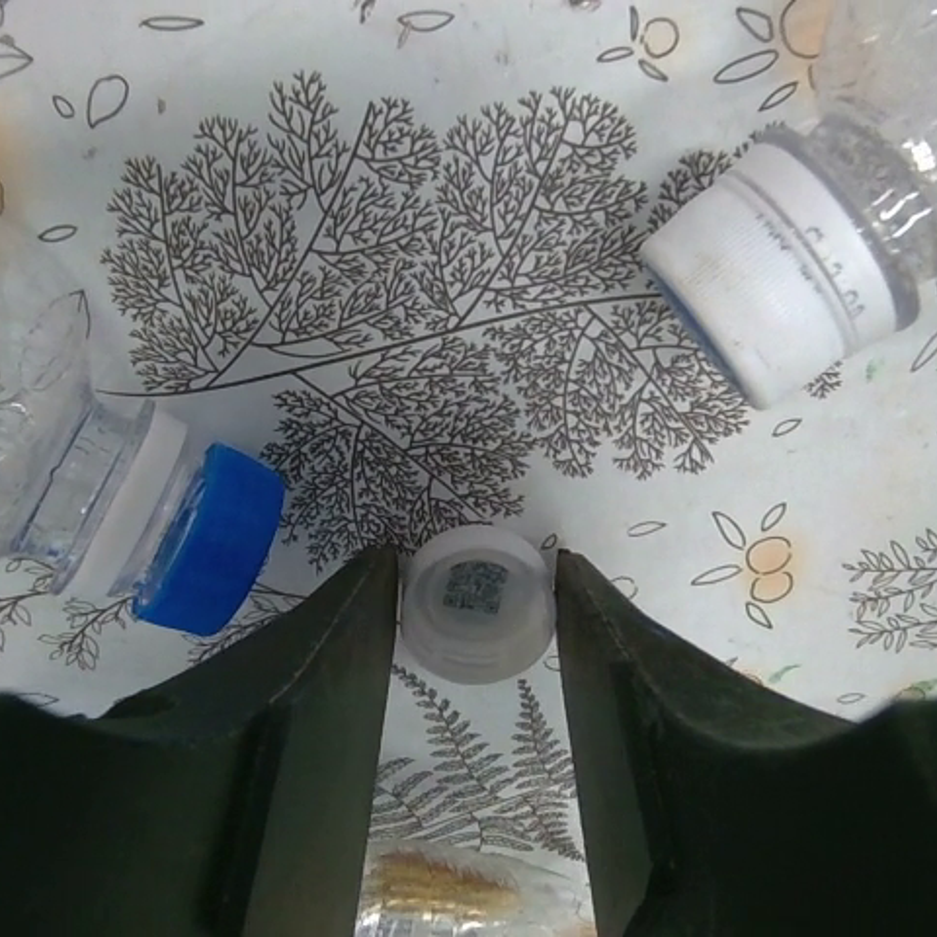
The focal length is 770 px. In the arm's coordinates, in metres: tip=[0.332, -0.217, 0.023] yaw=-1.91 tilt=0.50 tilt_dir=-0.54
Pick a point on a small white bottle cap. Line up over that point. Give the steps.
Small white bottle cap: pixel (479, 586)
Going straight down, the gripper lands at: (475, 568)
Error right in the picture: about 0.000 m
Error up in the picture: about -0.002 m
Picture right, in the arm's axes = (cos(yaw), sin(yaw)) = (cos(-1.91), sin(-1.91)) = (-0.333, -0.943)
Picture up, in the arm's axes = (-sin(yaw), cos(yaw)) = (0.943, -0.333)
Move = error right * picture right + error up * picture up = 0.000 * (-0.333, -0.943) + (-0.002) * (0.943, -0.333) = (-0.002, 0.001) m
New position = tip + move = (0.332, -0.217) + (-0.002, 0.001) = (0.330, -0.216) m
Length of the move = sqrt((-0.002)^2 + 0.001^2) = 0.002 m
Lined up before the move (within 0.02 m)? 0.002 < 0.02, so yes
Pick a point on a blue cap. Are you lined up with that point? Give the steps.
Blue cap: pixel (209, 561)
Going straight down, the gripper lands at: (475, 568)
Error right in the picture: about -0.043 m
Error up in the picture: about 0.019 m
Picture right, in the arm's axes = (cos(yaw), sin(yaw)) = (cos(-1.91), sin(-1.91)) = (-0.333, -0.943)
Picture up, in the arm's axes = (-sin(yaw), cos(yaw)) = (0.943, -0.333)
Move = error right * picture right + error up * picture up = -0.043 * (-0.333, -0.943) + 0.019 * (0.943, -0.333) = (0.032, 0.034) m
New position = tip + move = (0.332, -0.217) + (0.032, 0.034) = (0.364, -0.183) m
Length of the move = sqrt(0.032^2 + 0.034^2) = 0.047 m
Lined up (within 0.02 m)? 0.047 >= 0.02, so no
